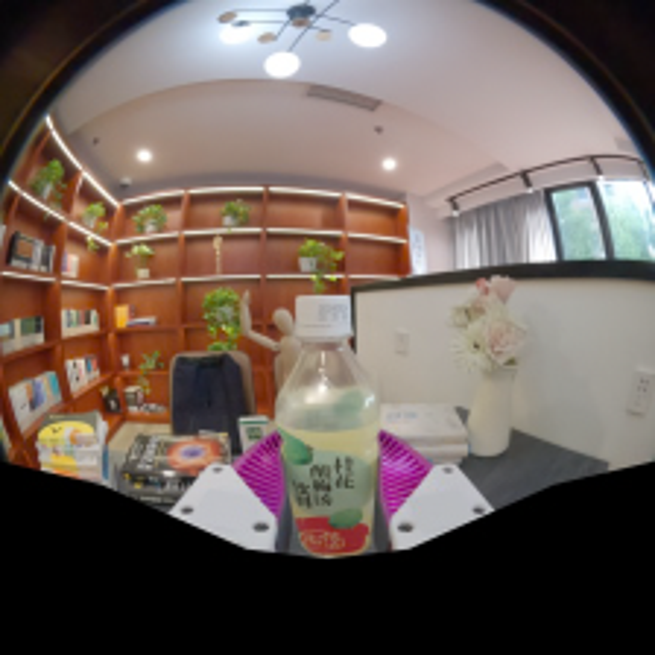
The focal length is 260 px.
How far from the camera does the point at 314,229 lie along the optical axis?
2.326m

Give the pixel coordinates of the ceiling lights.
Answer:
(282, 65)

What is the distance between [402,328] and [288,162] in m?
1.864

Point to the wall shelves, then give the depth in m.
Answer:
(176, 279), 1.983 m

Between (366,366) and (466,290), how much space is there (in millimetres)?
723

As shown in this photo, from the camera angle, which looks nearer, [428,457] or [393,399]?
[428,457]

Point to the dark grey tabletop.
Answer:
(542, 463)

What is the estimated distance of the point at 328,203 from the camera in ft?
8.169

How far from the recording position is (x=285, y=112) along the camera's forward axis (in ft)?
4.081

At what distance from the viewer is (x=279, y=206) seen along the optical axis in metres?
2.328

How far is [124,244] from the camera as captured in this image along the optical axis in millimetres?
1766

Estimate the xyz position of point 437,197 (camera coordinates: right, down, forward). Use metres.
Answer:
(1.244, -1.483, 2.483)

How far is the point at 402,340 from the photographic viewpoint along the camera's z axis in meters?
1.011

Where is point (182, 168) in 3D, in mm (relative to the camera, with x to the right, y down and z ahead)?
(-1318, -1423, 1670)

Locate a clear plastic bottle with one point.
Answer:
(328,440)

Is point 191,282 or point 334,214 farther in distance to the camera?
point 334,214

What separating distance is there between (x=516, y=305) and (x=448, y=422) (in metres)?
0.340

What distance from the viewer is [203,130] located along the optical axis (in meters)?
1.248

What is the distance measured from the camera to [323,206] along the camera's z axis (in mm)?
2477

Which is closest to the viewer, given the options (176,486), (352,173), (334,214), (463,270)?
(176,486)

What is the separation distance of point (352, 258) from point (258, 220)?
1.020 metres
